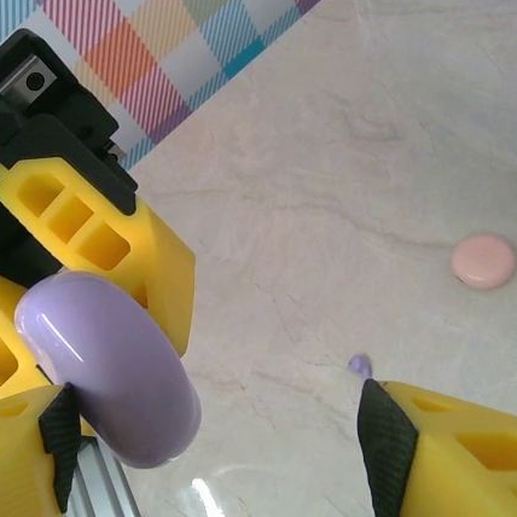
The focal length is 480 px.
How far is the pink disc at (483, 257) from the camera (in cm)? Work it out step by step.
Real size ~ 5.0 cm
Opposite edges: (483, 234), (483, 289)
Size in the image = 289 - 234 = 55 px
Depth = focal length * real size / size in the image = 480 * 5.0 / 55 = 43.6 cm
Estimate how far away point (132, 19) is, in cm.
70.8
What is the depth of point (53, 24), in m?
0.658
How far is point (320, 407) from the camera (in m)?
0.423
